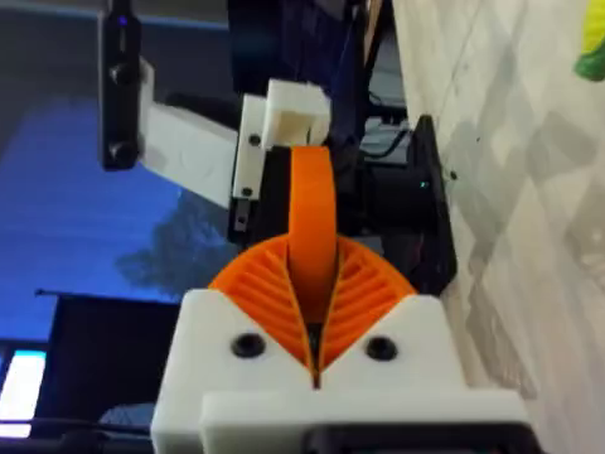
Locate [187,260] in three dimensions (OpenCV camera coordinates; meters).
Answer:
(-0.639, 0.185, 2.560)

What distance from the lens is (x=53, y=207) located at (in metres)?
2.57

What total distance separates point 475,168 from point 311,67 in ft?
2.93

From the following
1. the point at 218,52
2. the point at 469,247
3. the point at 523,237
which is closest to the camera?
the point at 523,237

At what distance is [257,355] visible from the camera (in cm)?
11.1

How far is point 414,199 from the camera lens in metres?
0.45

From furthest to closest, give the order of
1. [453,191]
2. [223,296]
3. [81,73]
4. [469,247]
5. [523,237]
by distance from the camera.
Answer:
[81,73], [453,191], [469,247], [523,237], [223,296]

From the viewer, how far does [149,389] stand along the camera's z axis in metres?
1.62

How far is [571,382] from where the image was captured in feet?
0.80

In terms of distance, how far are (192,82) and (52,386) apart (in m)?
2.17

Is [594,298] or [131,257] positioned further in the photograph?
[131,257]

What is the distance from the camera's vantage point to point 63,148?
2.74m

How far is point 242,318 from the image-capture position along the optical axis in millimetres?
122

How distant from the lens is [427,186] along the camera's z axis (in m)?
0.46

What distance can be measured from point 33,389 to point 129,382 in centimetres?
88.8

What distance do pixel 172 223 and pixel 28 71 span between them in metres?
1.44

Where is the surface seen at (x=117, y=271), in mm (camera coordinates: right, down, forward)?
(-988, 239, 2475)

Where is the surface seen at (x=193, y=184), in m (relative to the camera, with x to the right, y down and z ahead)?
(-0.087, -0.034, 0.366)

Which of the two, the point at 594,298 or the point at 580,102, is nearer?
the point at 594,298

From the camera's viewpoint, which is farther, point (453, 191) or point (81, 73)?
point (81, 73)

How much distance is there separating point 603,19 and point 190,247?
2.52 meters

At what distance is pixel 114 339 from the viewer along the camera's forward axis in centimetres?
168.2

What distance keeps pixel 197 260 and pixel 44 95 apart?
58.01 inches
